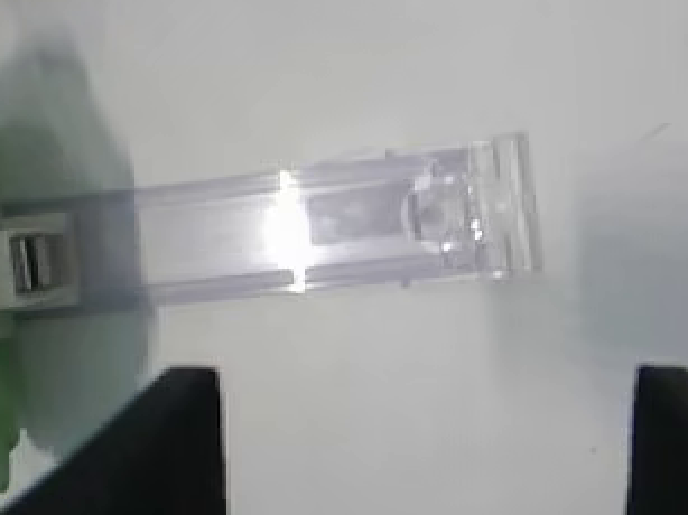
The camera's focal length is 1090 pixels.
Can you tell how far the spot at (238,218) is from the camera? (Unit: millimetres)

304 mm.

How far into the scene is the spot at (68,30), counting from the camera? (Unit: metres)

0.311 m.

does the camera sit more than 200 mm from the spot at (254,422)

Yes.

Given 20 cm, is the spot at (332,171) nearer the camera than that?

No.

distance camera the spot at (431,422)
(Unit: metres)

0.297 m.

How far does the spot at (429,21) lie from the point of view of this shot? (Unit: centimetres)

29.2 cm.

